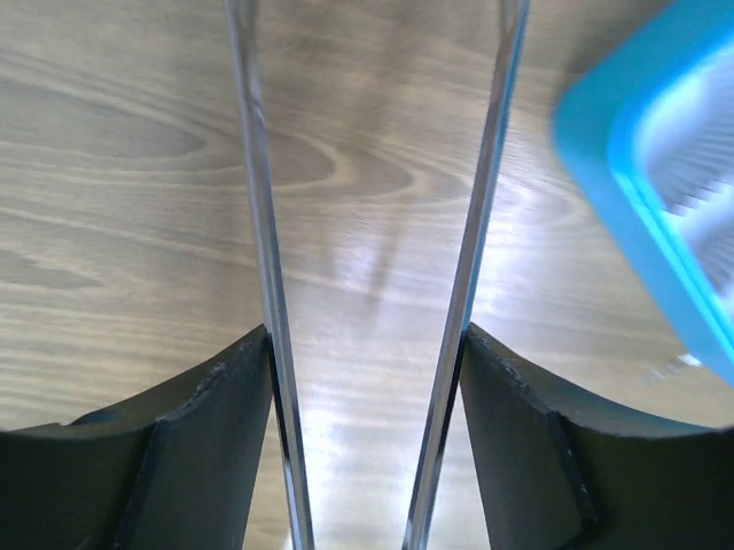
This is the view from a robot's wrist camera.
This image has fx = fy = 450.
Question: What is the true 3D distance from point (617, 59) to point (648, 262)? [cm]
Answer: Approximately 8.7 centimeters

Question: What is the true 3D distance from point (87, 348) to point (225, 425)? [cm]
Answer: Approximately 17.8 centimeters

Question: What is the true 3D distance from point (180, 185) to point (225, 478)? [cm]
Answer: Approximately 14.4 centimeters

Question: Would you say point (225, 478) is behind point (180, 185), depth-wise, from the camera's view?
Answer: No

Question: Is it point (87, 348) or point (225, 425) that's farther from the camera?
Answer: Point (87, 348)

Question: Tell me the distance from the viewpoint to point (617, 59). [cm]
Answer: Approximately 17.7 centimeters

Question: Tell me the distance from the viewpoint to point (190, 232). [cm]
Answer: Approximately 21.0 centimeters

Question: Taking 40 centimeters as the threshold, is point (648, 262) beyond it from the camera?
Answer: No

